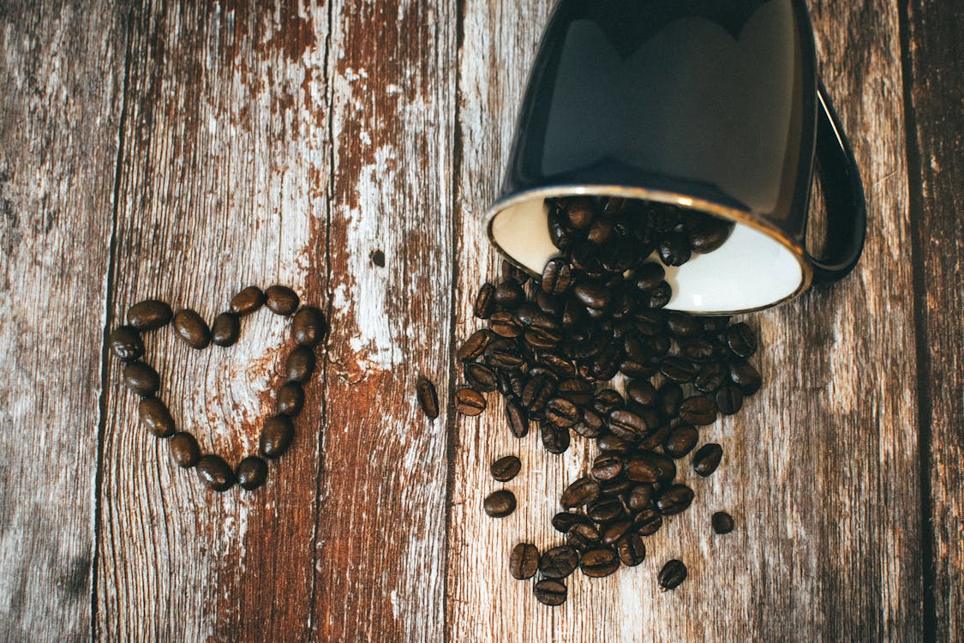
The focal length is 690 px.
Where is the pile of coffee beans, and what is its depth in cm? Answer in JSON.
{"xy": [596, 350], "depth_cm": 21.2}
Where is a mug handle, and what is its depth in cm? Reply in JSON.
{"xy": [838, 196], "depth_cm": 20.2}
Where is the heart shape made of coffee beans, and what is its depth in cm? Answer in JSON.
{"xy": [222, 335], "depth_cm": 22.0}
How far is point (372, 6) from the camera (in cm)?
23.6
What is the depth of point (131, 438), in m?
0.224
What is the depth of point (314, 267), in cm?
22.6
